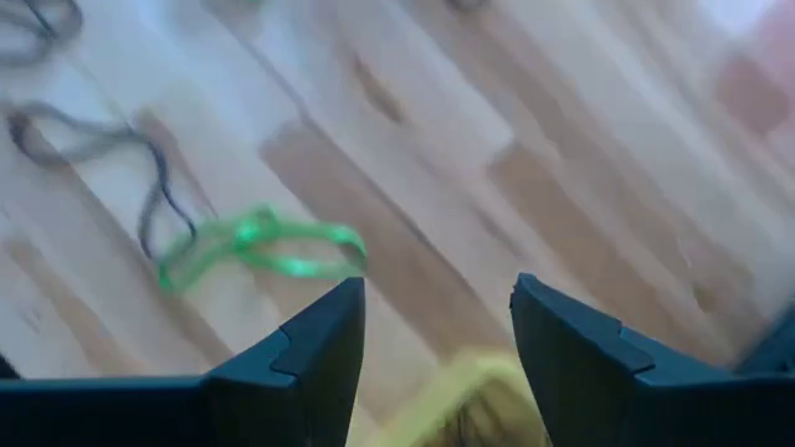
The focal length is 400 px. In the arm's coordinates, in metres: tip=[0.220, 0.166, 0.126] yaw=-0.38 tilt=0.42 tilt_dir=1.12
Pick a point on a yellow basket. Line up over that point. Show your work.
Yellow basket: pixel (476, 407)
Spot straight below the gripper: (416, 266)
Offset right in the picture: about 0.036 m
Offset up in the picture: about -0.086 m
Picture right, in the arm's axes = (cos(yaw), sin(yaw)) = (cos(-0.38), sin(-0.38)) = (0.929, -0.371)
Picture up, in the arm's axes = (-sin(yaw), cos(yaw)) = (0.371, 0.929)
Move = offset right * picture right + offset up * picture up = 0.036 * (0.929, -0.371) + (-0.086) * (0.371, 0.929) = (0.002, -0.093) m
New position = tip + move = (0.220, 0.166) + (0.002, -0.093) = (0.222, 0.073) m
Distance to move = sqrt(0.002^2 + (-0.093)^2) = 0.093 m
Lined up already (within 0.02 m)? 0.093 >= 0.02, so no
